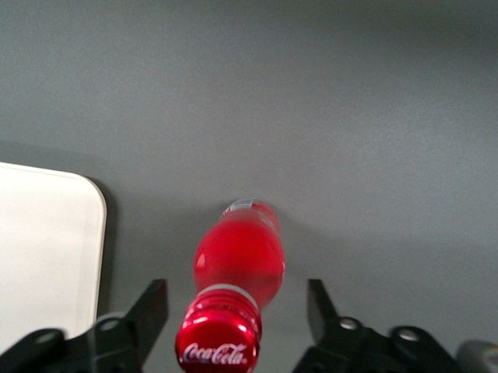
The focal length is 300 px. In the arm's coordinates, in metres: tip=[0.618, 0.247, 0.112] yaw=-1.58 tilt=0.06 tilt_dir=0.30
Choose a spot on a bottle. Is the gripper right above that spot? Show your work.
Bottle: pixel (239, 267)
Going straight down, the gripper lands at: (233, 289)
Offset right in the picture ≈ 0.004 m
Offset up in the picture ≈ 0.016 m
Picture right, in the arm's axes = (cos(yaw), sin(yaw)) = (cos(-1.58), sin(-1.58)) = (-0.009, -1.000)
Picture up, in the arm's axes = (-sin(yaw), cos(yaw)) = (1.000, -0.009)
Move = offset right × picture right + offset up × picture up = 0.004 × (-0.009, -1.000) + 0.016 × (1.000, -0.009) = (0.016, -0.004) m
Goal = tip + move = (0.618, 0.247) + (0.016, -0.004) = (0.634, 0.243) m
Distance to move = √(0.016² + (-0.004)²) = 0.016 m
Lined up (within 0.02 m)? 0.016 < 0.02, so yes
